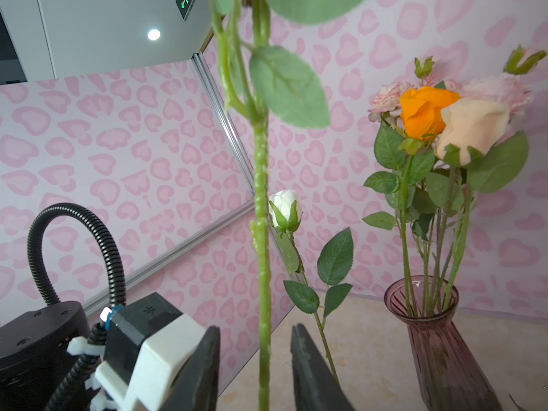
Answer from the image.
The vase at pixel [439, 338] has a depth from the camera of 35.5 centimeters.
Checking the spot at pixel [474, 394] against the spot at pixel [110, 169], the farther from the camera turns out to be the spot at pixel [110, 169].
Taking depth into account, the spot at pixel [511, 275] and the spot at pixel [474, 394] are 28.0 centimeters apart.
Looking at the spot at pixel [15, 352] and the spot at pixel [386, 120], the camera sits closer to the spot at pixel [15, 352].
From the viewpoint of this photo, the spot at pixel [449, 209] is 27.6 centimeters away.
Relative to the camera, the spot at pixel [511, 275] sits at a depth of 51.6 centimeters.
